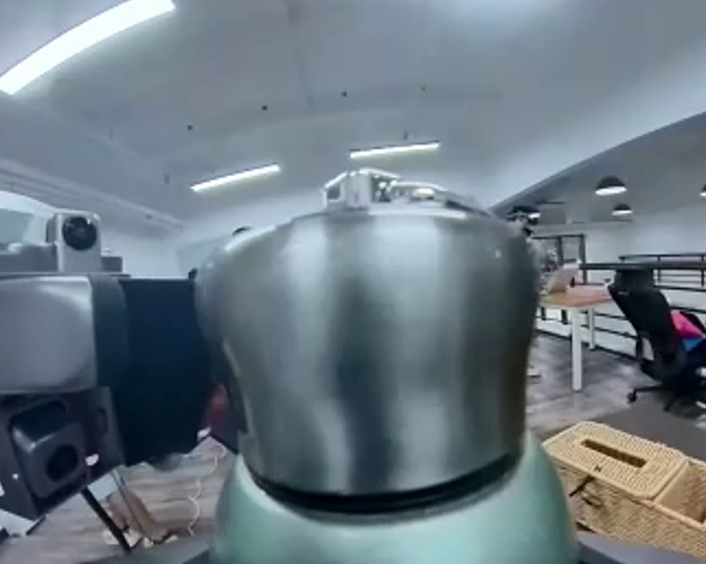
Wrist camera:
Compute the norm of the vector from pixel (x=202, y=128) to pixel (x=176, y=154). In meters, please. 0.76 m
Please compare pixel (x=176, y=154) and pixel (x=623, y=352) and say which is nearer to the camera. pixel (x=623, y=352)
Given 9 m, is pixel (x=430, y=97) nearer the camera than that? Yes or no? yes
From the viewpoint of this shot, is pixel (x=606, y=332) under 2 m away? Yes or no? no
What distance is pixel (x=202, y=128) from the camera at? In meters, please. 5.07 m
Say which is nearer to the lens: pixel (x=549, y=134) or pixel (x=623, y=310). pixel (x=623, y=310)
